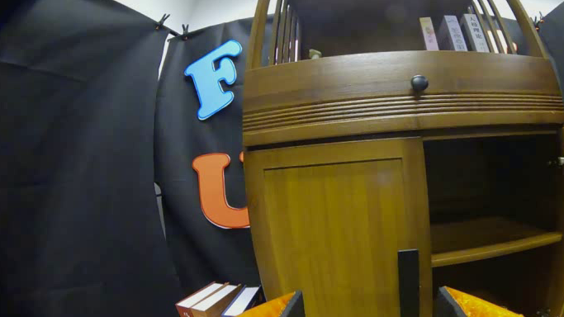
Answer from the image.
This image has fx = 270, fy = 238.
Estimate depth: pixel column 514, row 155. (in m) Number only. 0.425
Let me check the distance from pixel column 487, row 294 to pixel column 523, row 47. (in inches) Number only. 46.4
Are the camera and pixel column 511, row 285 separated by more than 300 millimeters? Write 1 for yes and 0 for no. 1
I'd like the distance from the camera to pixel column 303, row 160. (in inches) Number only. 14.8
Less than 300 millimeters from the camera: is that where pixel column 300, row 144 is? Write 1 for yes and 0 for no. 0
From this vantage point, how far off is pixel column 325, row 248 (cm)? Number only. 35.4
